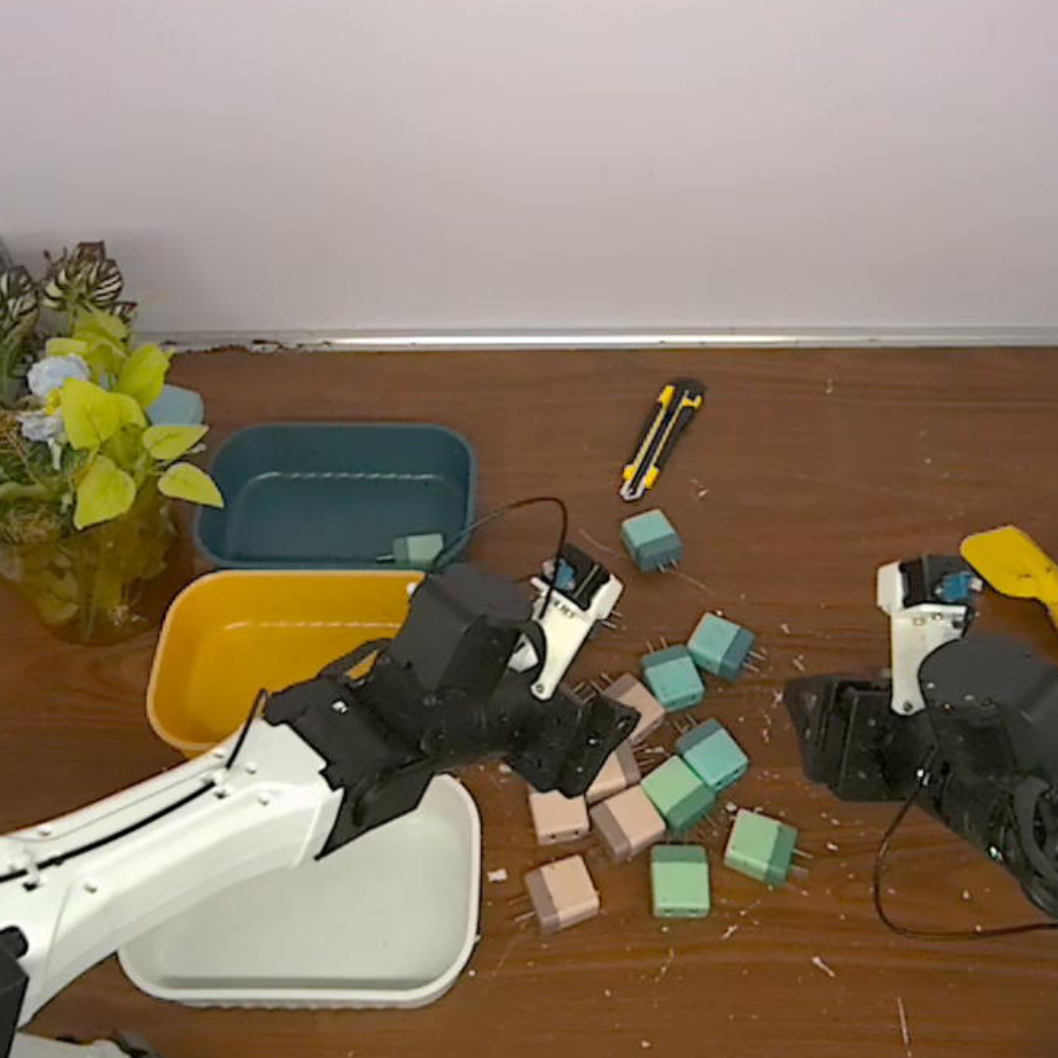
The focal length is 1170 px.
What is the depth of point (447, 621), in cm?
63.0
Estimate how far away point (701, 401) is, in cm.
117.2
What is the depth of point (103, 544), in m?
0.972
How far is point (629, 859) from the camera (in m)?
0.876
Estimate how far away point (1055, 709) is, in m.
0.544
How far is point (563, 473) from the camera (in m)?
1.117
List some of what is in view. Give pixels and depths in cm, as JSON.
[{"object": "yellow black utility knife", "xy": [676, 405], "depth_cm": 115.6}, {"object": "teal storage bin", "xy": [288, 492], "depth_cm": 110.5}, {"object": "potted green plant", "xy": [41, 420], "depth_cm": 82.6}, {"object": "teal plug", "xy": [653, 539], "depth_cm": 104.1}]
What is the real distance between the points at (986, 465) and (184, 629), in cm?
76.2
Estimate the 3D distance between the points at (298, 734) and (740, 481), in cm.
62.5
